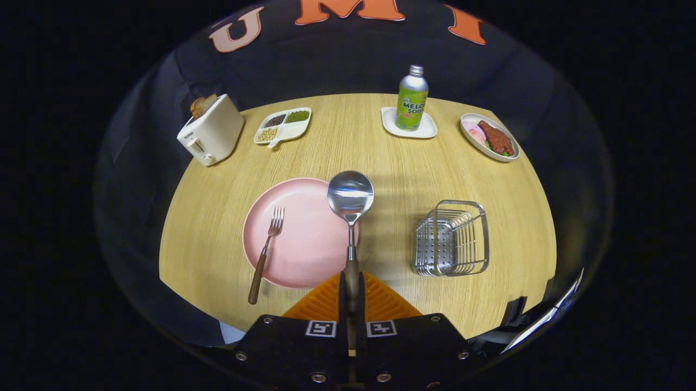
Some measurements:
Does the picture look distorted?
Yes, it has a curved fisheye look with dark edges all around.
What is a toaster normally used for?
A toaster is used to brown slices of bread with heat.
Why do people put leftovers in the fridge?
The cold slows the growth of bacteria, so the food stays safe to eat for longer.
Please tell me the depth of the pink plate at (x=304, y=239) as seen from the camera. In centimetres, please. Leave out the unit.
28.7
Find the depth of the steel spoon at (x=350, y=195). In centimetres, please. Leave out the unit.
17.3
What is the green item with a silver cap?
It is a bottle of melon soda.
